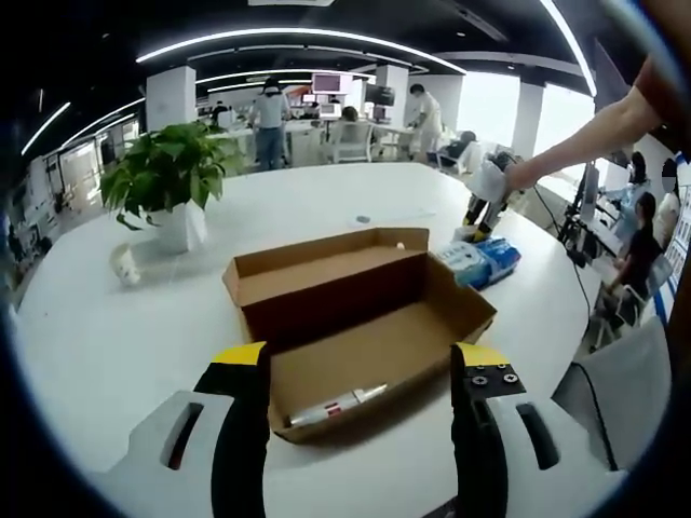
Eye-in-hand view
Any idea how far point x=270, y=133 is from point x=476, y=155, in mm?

4065 millimetres

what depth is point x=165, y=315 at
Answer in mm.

296 millimetres

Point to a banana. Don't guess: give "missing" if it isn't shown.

missing

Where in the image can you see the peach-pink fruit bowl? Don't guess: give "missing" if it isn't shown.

missing

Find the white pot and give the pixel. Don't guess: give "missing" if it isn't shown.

x=179, y=229

